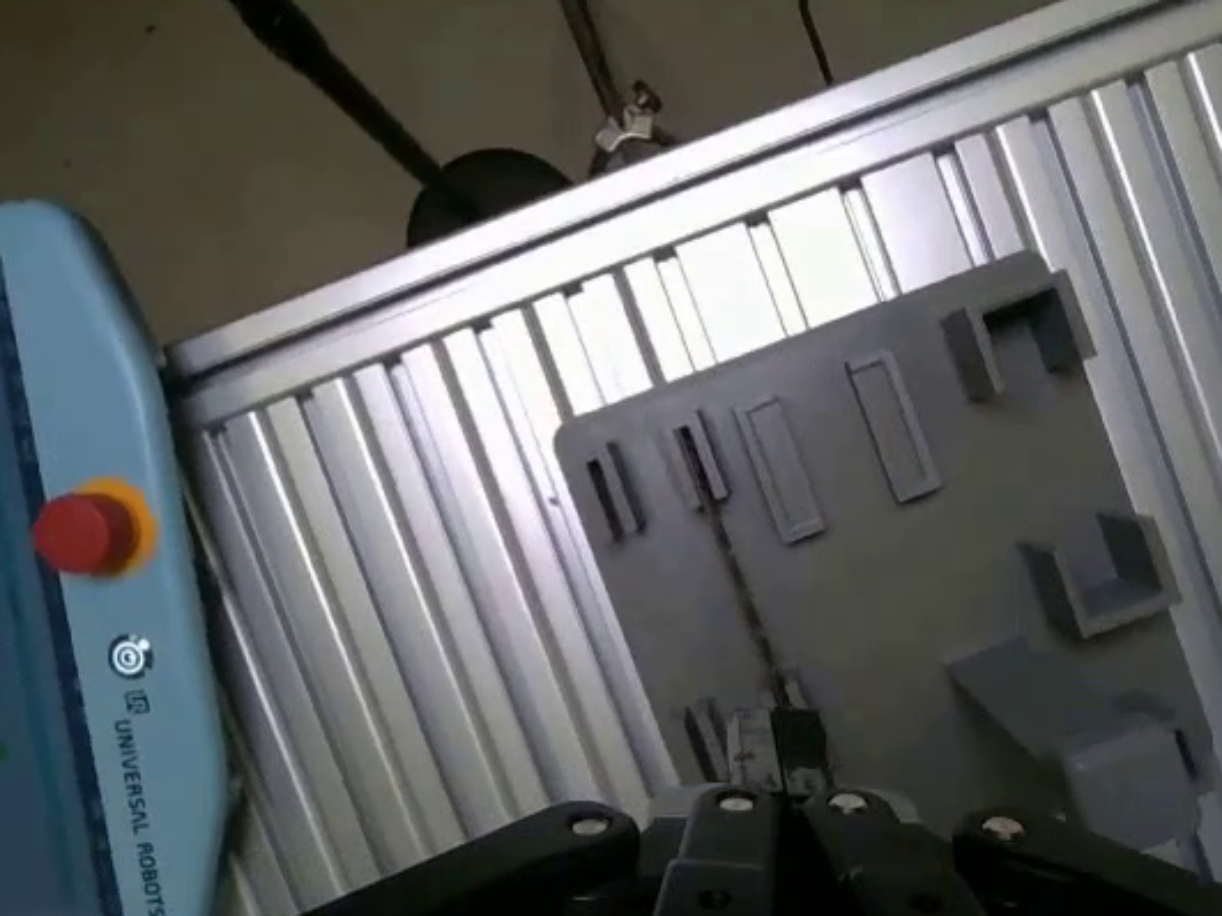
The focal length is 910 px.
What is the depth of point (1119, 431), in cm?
36.0
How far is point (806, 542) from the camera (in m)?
0.360
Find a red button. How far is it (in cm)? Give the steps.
Location: (81, 535)
Edges: (79, 574), (90, 492)
Size in pixels = √((90 − 79)² + (574 − 492)²) = 83 px
True size ≈ 2.9 cm
Distance from the camera = focal length × true size / size in pixels = 910 × 2.9 / 83 = 31.8 cm
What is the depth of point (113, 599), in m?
0.338
